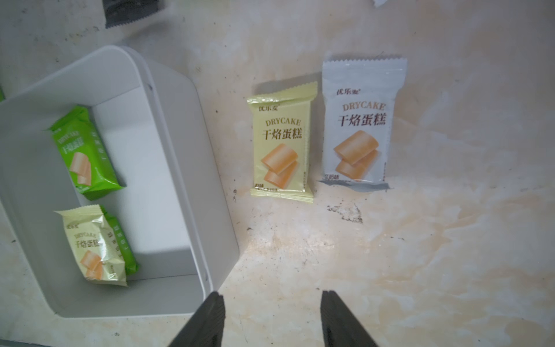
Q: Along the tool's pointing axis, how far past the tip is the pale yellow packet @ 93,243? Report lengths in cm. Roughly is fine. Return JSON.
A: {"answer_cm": 8}
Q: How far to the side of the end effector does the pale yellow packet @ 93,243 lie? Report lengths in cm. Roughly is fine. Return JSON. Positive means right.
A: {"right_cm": -18}
